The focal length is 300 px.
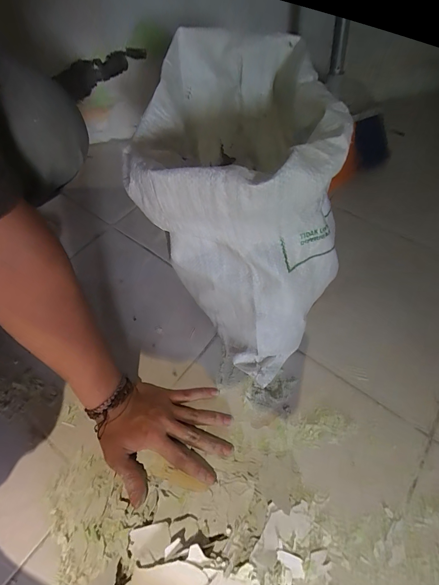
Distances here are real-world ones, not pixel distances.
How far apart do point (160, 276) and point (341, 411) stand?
34.8 cm

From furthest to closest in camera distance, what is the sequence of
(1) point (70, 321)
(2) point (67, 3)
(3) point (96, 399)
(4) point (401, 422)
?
1. (2) point (67, 3)
2. (4) point (401, 422)
3. (3) point (96, 399)
4. (1) point (70, 321)

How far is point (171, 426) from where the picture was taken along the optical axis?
1.203ft

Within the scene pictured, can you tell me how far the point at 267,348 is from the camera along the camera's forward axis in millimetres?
388

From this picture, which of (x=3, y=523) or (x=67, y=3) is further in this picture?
(x=67, y=3)

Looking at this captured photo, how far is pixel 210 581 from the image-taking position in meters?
0.286

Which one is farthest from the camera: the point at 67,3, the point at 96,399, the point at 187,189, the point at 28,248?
the point at 67,3

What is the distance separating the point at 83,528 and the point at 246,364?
26.2 cm

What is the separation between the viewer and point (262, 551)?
30.5 centimetres

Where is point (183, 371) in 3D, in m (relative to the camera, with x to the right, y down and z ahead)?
(-0.052, 0.114, 0.438)

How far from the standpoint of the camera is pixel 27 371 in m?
0.441

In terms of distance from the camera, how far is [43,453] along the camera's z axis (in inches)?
15.21

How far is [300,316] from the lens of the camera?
1.166ft

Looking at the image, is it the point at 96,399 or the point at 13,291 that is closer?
the point at 13,291

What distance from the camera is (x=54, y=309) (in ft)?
0.917

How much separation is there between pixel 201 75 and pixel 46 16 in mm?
538

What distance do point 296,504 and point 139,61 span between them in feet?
2.775

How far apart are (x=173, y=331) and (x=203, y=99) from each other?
1.035ft

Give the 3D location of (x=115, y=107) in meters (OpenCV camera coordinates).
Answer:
(-0.237, -0.420, 0.690)

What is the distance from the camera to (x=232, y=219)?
0.229 metres

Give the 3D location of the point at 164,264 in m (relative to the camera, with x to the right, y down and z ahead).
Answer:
(-0.097, -0.049, 0.539)

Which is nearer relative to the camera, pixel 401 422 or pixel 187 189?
pixel 187 189

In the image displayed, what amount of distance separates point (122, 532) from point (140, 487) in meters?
0.042
